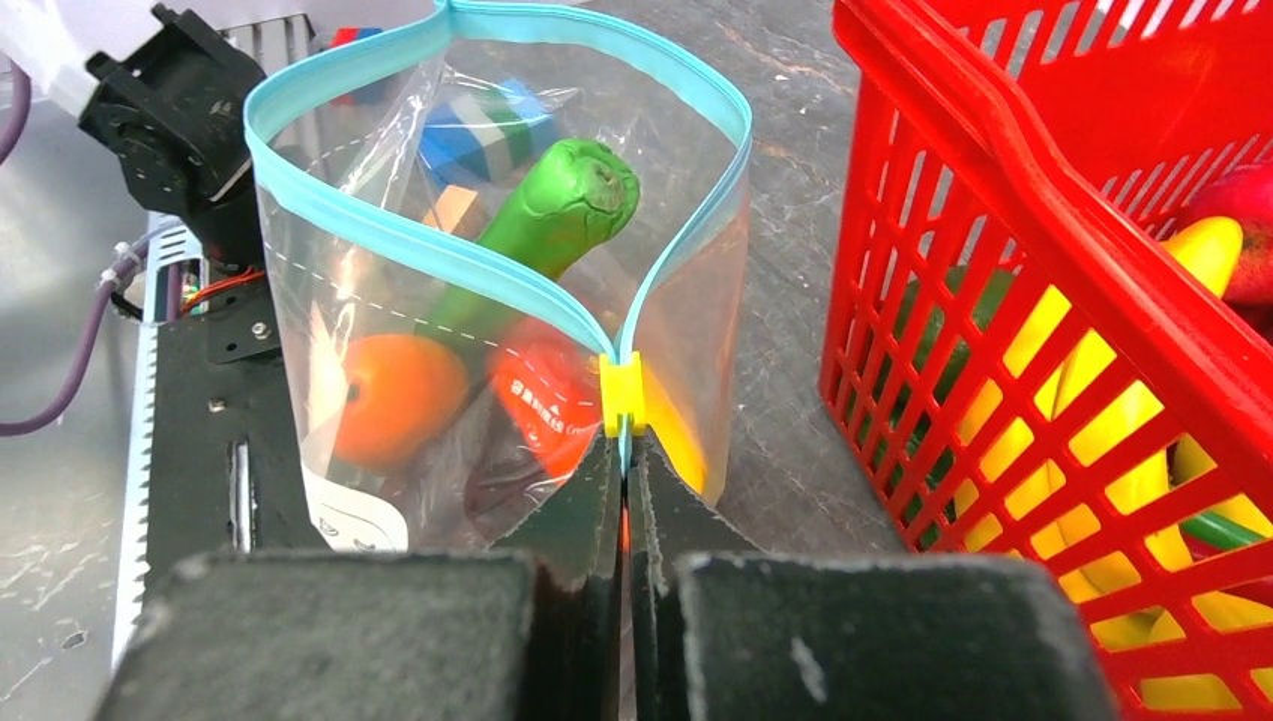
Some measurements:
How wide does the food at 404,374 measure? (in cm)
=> Roughly 3.1 cm.
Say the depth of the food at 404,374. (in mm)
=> About 176 mm.
